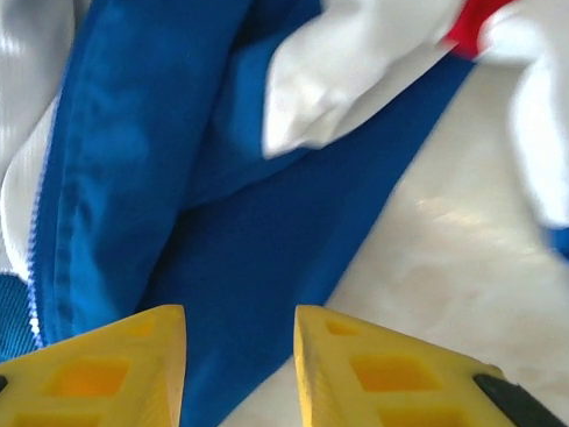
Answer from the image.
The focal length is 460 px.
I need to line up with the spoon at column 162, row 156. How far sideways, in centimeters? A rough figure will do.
no spoon in this image
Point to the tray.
not in frame
